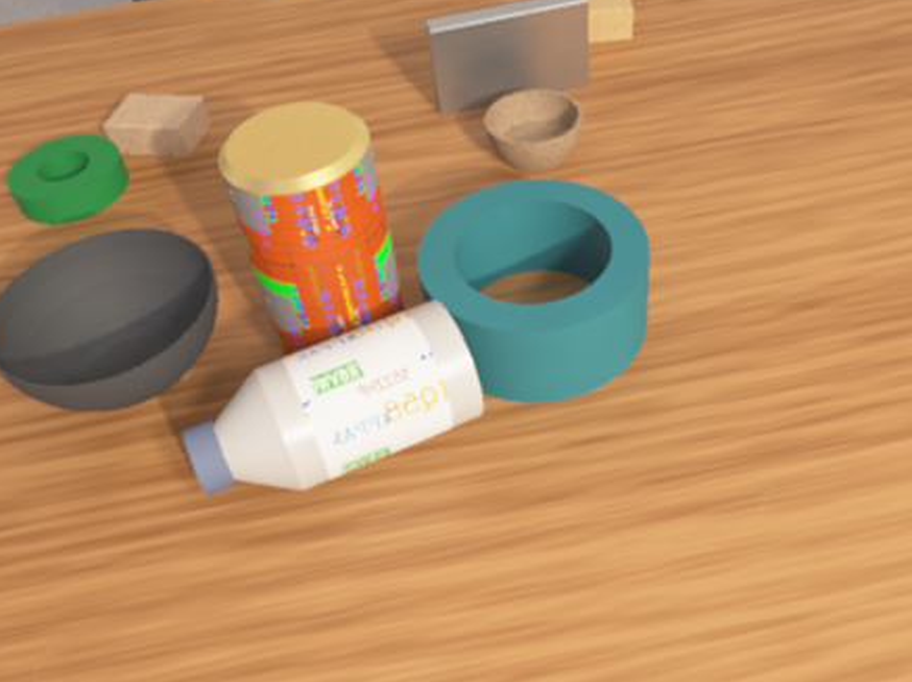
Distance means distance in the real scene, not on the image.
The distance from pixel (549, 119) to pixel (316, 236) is 9.7 inches.
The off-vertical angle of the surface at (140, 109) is 90°.
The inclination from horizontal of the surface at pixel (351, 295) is 90°.
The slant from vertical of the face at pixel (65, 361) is 48°.
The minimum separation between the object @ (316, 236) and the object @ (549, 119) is 4.8 inches.
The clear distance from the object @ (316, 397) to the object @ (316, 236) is 0.3 inches.
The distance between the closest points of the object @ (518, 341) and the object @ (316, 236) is 0.4 inches.
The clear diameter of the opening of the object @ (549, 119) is 2.1 inches.
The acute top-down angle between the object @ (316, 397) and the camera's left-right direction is 24°.
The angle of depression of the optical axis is 46°.
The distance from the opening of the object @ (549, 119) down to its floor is 0.7 inches.
